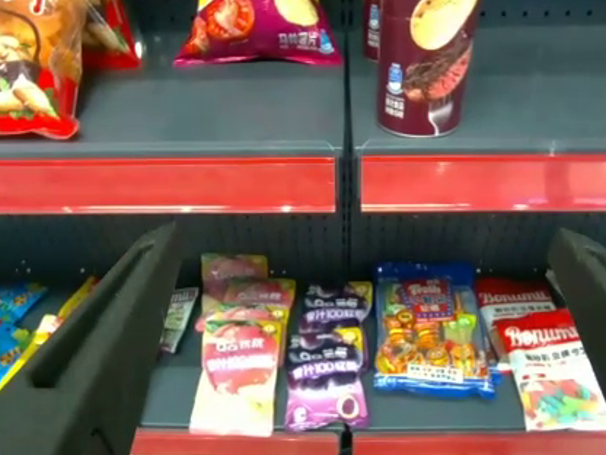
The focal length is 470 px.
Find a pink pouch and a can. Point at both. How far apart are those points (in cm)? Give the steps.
Pink pouch: pixel (251, 25), depth ≈ 44.5 cm
Can: pixel (429, 21), depth ≈ 29.7 cm
Offset in the image plane ≈ 15.8 cm
Depth offset = 44.5 - 29.7 = 14.8 cm
Distance = √(offset in the image plane² + depth offset²) = √(15.8² + 14.8²) = 21.6 cm
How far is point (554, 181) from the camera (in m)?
0.330
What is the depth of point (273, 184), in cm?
34.1
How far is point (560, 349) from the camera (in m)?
0.655
